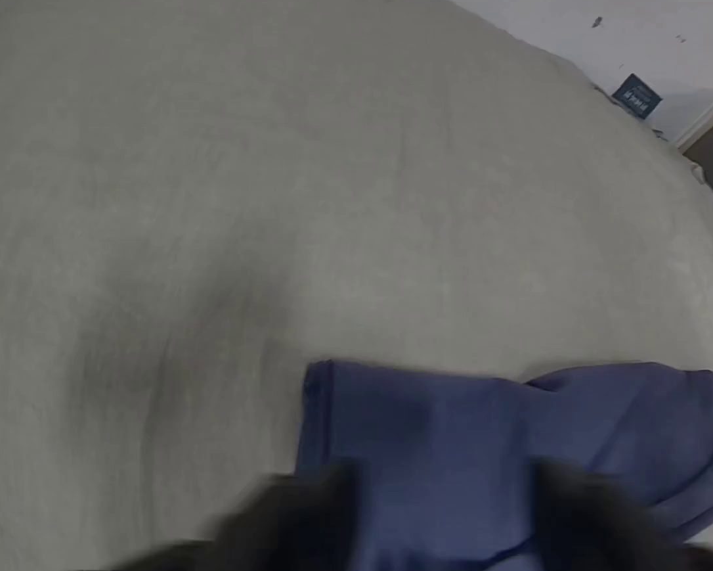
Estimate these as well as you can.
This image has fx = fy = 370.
Depth to point column 409, row 203, please.
Options: 17 cm | 27 cm

27 cm

Depth to point column 184, row 349, please.
Options: 31 cm | 17 cm

17 cm

Depth to point column 509, row 8, please.
Options: 282 cm | 80 cm | 151 cm | 43 cm

80 cm

Depth to point column 394, row 27, please.
Options: 81 cm | 15 cm | 46 cm | 26 cm

46 cm

